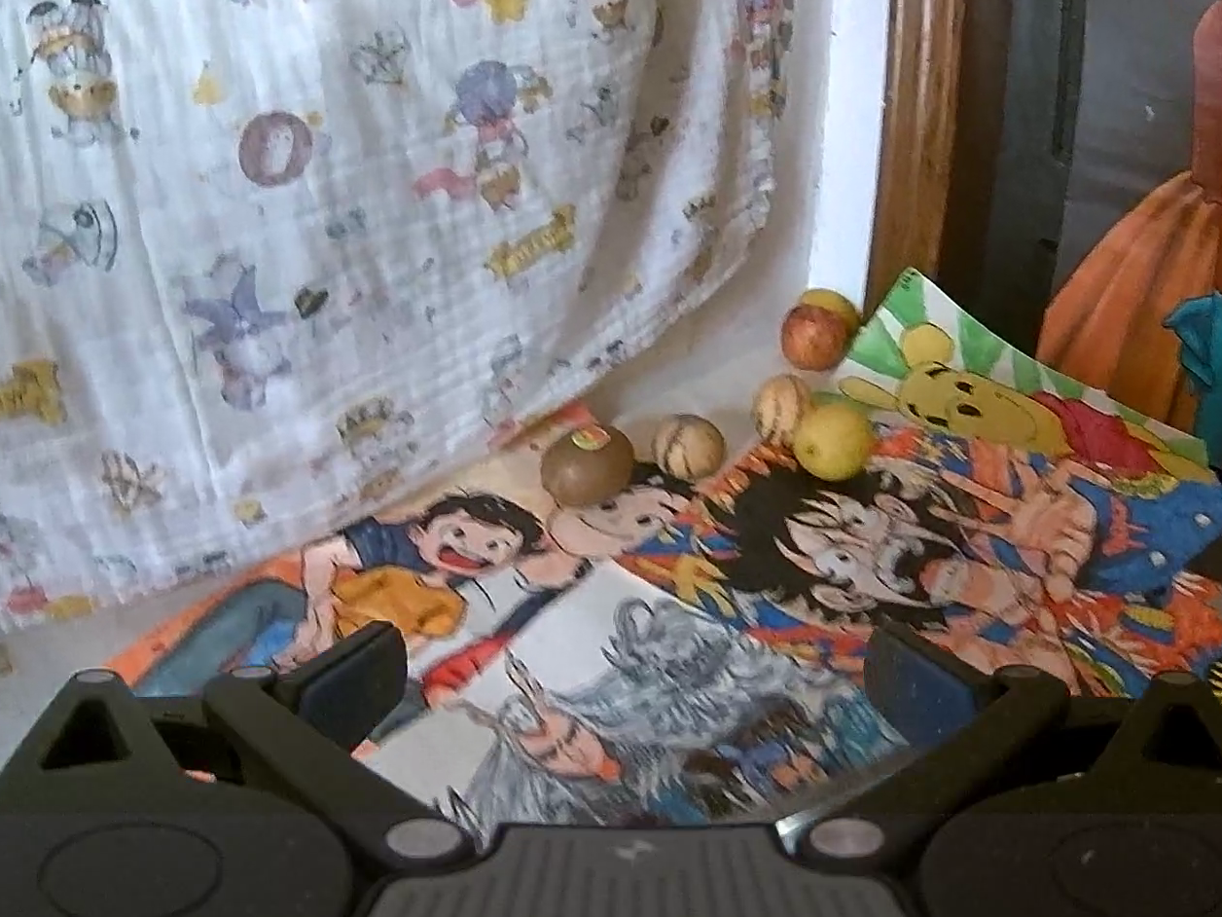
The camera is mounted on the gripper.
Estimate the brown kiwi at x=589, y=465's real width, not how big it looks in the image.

0.062 m

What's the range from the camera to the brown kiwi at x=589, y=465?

0.449 m

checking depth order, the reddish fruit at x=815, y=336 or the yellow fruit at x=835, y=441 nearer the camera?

The yellow fruit

